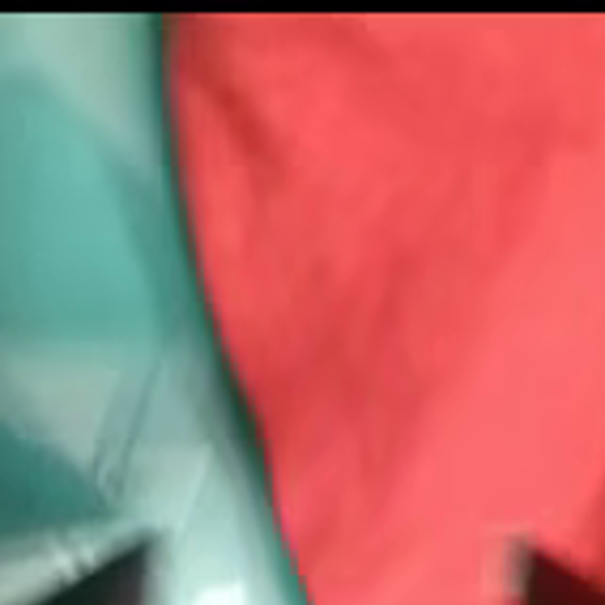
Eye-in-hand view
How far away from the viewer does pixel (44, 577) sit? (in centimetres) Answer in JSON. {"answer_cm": 17}
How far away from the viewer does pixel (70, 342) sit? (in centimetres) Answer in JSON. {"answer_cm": 16}
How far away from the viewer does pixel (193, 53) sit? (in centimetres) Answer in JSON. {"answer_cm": 15}
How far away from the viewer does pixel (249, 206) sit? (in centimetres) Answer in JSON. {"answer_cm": 16}
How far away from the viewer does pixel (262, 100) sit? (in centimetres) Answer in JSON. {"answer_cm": 15}
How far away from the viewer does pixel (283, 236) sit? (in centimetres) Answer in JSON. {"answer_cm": 17}
